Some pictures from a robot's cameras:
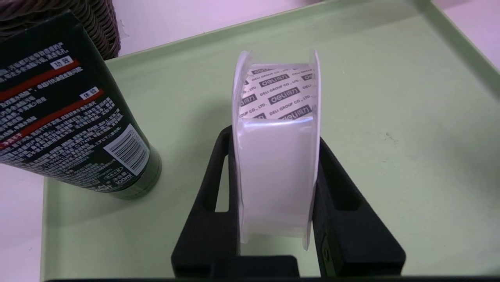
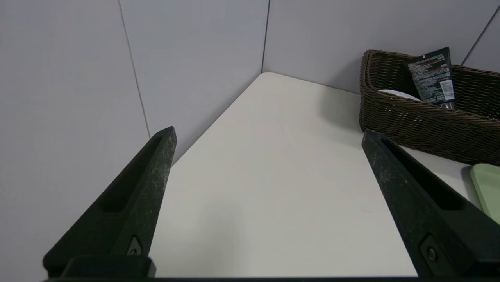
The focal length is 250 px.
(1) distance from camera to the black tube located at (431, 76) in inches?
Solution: 18.7
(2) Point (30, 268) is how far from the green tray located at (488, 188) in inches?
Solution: 22.8
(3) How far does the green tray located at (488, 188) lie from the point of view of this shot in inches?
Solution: 14.9
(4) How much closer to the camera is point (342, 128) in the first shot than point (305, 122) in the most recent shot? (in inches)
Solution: 10.9
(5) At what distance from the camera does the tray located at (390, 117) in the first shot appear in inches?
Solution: 8.3
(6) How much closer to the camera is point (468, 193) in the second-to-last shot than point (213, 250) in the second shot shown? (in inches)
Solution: 3.8
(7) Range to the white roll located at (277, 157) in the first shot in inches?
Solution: 5.1
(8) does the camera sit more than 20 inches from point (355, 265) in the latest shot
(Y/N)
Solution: N.
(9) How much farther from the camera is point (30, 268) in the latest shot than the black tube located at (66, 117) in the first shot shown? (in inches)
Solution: 3.9
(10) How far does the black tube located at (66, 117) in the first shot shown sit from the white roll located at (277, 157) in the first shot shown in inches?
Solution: 4.1
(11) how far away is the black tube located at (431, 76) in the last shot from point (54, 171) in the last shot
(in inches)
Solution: 23.5
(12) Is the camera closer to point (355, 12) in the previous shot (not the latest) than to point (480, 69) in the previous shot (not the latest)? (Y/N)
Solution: N.
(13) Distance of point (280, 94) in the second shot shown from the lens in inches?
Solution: 22.2
